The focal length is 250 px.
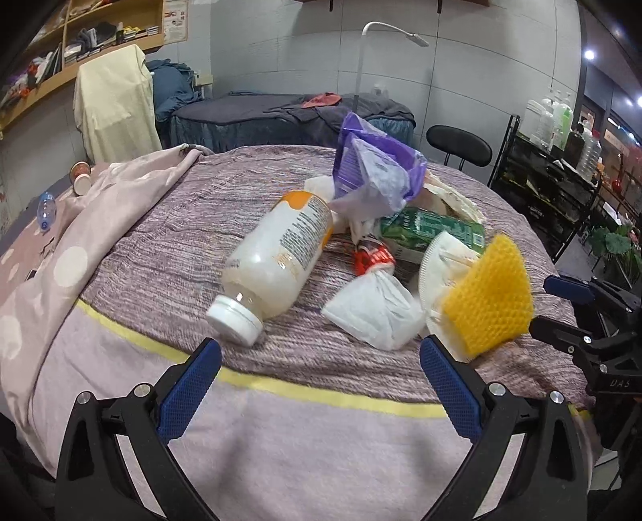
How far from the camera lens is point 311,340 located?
0.17m

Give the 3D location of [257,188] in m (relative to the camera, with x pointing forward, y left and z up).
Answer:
(0.367, 0.102, 0.128)

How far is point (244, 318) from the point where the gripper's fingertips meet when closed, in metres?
0.06

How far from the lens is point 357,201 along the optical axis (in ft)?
0.66

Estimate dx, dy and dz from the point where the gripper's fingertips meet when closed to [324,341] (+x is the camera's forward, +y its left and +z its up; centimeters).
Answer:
(4.2, -0.1, -1.8)

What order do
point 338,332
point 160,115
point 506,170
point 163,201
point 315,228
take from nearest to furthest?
point 338,332
point 315,228
point 163,201
point 506,170
point 160,115

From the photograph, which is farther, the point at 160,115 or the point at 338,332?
the point at 160,115

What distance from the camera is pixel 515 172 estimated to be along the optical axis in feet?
1.79

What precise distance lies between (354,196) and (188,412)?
18.9 cm

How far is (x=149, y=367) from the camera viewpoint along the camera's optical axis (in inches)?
6.05

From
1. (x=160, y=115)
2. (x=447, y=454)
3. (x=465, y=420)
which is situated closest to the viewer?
(x=465, y=420)

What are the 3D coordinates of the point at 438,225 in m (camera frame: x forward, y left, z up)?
(0.218, -0.112, 0.043)

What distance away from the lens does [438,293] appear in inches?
7.54

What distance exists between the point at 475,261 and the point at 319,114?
2.372 feet

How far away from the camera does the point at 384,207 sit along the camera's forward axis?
0.660ft

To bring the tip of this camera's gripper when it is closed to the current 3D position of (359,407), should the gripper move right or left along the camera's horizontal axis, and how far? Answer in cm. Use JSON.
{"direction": "right", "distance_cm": 2.5}

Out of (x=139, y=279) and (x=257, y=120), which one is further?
(x=257, y=120)

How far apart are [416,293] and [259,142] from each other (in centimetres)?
93.9

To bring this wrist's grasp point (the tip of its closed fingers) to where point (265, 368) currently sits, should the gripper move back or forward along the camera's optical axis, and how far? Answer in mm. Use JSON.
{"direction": "forward", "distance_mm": 26}

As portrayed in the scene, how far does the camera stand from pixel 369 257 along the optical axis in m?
0.20

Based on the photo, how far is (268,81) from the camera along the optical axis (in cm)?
152.1

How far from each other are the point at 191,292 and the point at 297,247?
0.410ft

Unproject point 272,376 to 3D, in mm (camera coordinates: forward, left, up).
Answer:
(156, 34, -74)

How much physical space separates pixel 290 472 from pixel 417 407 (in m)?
0.09

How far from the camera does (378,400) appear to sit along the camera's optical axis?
145mm

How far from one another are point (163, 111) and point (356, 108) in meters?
1.59
